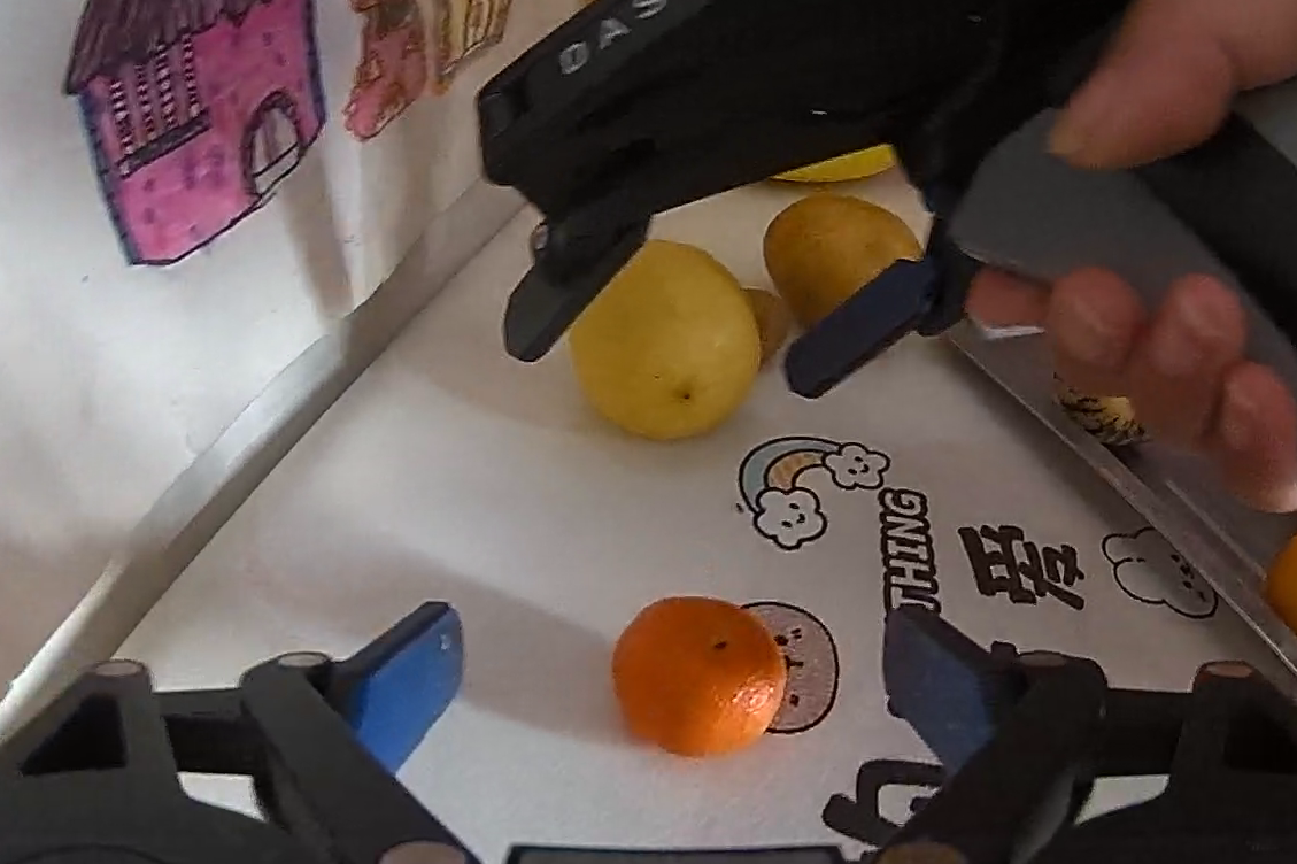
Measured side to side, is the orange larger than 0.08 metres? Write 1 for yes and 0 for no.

0

